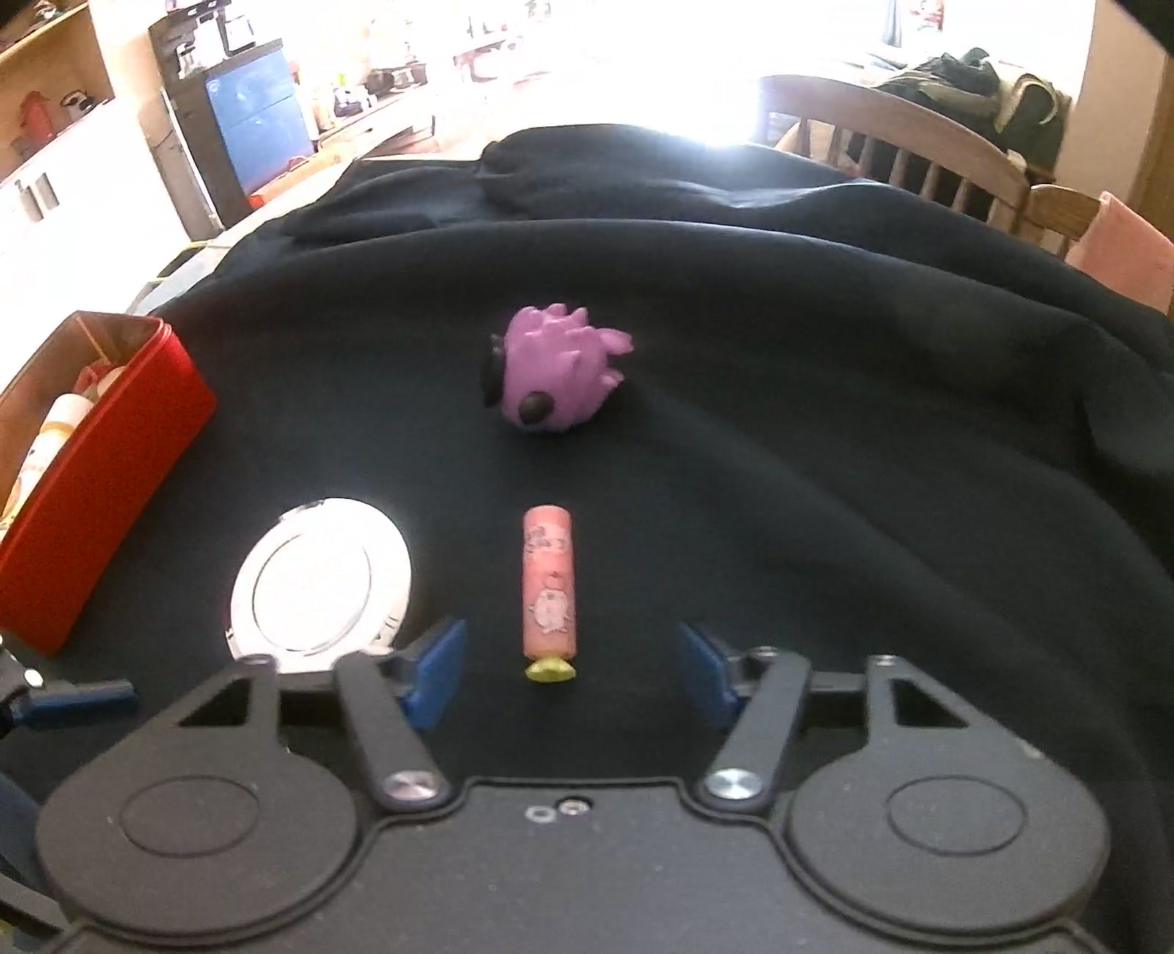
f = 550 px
**Question:** If the camera turned toward the dark cloth at [878, 425] and badly overshot, from which edge of the view would the dark cloth at [878, 425] leave, right or left?
**Answer:** left

**Question:** Printing this photo line by line beginning at the top, would the knobbly purple toy start printing later than the pink tube?
**Answer:** no

**Question:** Which side should I shove the dark cloth at [878, 425] from, right or left, so it slides out of the frame across the more distant side edge?
**Answer:** right

